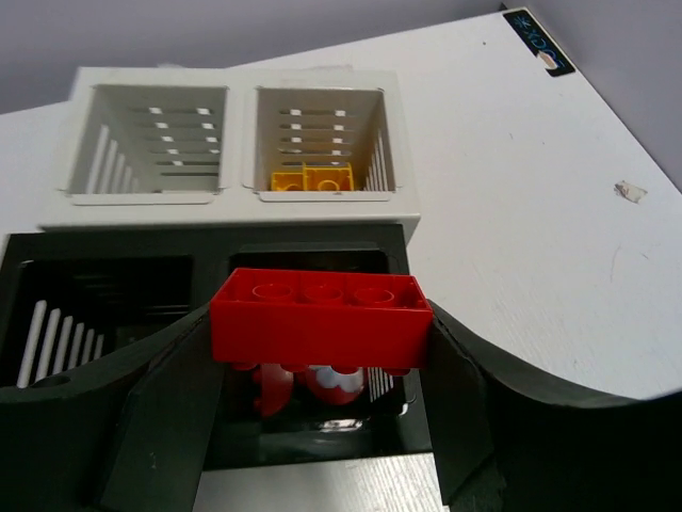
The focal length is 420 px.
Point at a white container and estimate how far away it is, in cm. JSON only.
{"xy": [164, 146], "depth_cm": 28.3}
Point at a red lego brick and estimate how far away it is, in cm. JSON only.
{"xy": [346, 322], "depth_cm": 11.9}
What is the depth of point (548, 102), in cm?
44.3
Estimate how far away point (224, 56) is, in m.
0.453
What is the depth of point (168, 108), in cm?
25.3
